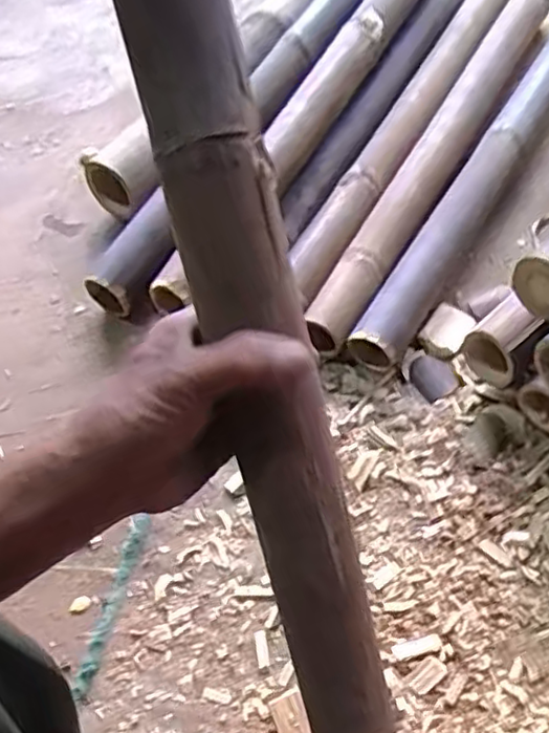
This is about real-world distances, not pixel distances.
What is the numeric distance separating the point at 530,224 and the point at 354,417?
0.345 meters

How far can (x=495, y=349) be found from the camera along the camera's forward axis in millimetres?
687

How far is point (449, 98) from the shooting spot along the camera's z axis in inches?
36.47

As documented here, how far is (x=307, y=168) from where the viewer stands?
838 millimetres

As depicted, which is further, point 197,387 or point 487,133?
point 487,133

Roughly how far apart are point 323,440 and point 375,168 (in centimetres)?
56.1

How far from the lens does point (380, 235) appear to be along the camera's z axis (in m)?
0.815

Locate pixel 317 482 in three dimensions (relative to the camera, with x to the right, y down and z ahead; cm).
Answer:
(2.5, 6.9, 38.0)

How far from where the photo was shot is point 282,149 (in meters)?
0.824

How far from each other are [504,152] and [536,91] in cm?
12.0

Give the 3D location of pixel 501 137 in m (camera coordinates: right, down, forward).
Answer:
(0.271, -0.252, 0.869)

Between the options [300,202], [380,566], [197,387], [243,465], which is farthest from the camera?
[300,202]

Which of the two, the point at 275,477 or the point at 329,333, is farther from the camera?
the point at 329,333

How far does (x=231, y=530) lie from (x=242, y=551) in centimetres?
2.5

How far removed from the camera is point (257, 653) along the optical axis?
1.919 ft

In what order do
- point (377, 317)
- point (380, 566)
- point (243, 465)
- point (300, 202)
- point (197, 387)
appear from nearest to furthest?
1. point (197, 387)
2. point (243, 465)
3. point (380, 566)
4. point (377, 317)
5. point (300, 202)

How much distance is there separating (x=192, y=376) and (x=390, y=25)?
0.747m

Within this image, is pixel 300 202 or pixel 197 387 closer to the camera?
pixel 197 387

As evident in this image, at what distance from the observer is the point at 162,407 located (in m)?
0.350

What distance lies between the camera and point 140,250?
0.781 metres

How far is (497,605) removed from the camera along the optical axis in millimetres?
590

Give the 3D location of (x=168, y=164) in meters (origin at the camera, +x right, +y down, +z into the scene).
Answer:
(-0.052, -0.094, 0.378)

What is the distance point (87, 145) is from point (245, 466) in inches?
27.67
